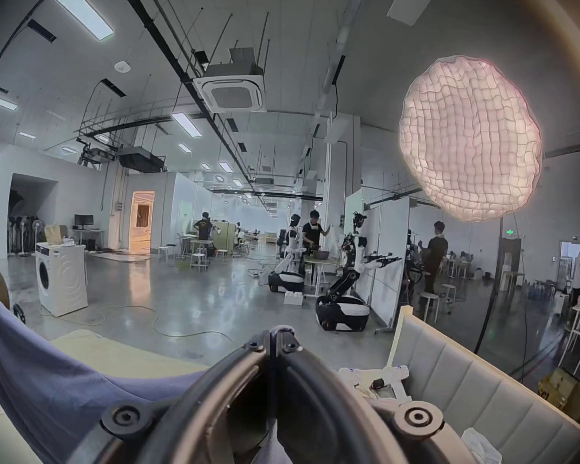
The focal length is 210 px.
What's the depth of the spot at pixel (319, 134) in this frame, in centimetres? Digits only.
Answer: 654.5
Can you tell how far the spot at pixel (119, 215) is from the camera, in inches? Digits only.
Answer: 221.3
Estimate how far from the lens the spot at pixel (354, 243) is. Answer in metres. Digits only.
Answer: 2.519
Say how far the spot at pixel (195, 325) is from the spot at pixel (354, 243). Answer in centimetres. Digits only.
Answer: 220.6
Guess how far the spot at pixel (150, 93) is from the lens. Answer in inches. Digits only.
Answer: 168.2
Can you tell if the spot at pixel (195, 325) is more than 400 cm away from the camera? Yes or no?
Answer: no
